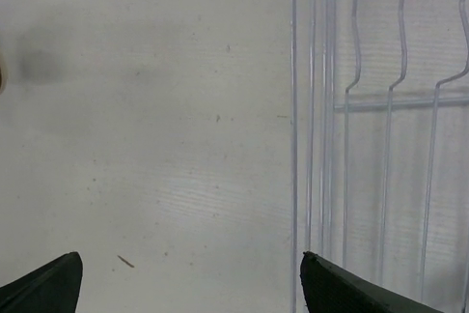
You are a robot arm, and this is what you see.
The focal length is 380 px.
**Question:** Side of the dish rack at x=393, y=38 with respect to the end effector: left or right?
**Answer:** I'm going with right.

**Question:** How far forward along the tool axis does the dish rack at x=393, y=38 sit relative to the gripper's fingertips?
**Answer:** Roughly 0.210 meters ahead of the tips.

